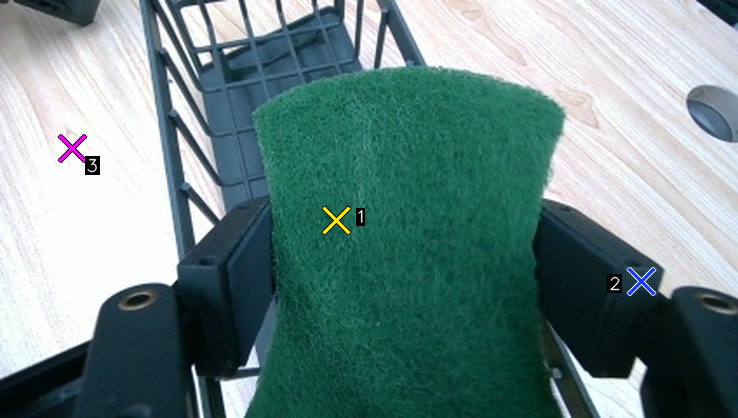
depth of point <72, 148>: 22.2cm
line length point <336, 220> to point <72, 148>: 22.1cm
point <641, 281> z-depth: 6.5cm
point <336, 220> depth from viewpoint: 8.3cm
